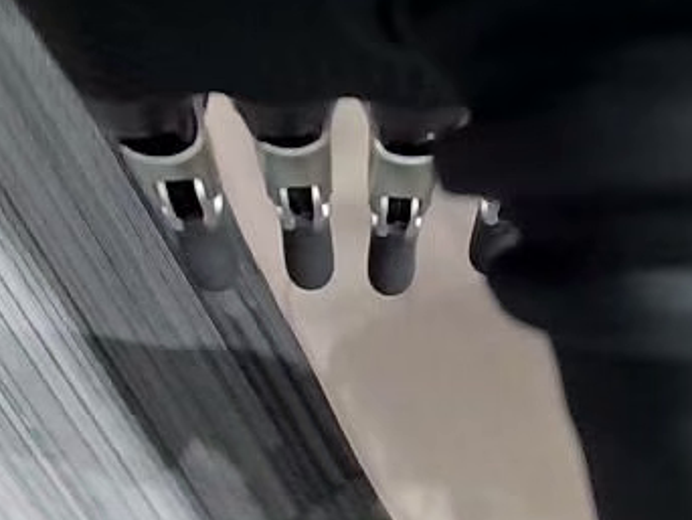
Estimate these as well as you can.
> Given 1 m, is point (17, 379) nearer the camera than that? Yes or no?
Yes
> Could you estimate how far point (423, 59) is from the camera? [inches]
Roughly 3 in from the viewpoint.
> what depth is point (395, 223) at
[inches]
Around 6 in.
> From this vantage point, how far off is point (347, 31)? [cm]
I'd estimate 7 cm.
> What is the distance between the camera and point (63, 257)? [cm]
I'd say 55 cm.
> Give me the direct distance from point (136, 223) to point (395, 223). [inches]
Best guess: 18 in.
